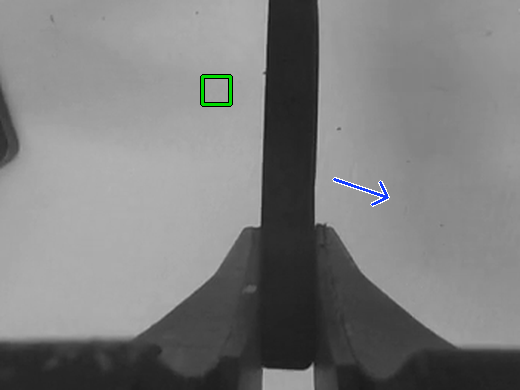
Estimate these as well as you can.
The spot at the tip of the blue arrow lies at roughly 32.1 cm from the camera.
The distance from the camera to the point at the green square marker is 37.1 cm.
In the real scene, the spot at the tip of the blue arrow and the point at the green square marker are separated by 13.1 cm, point to point.
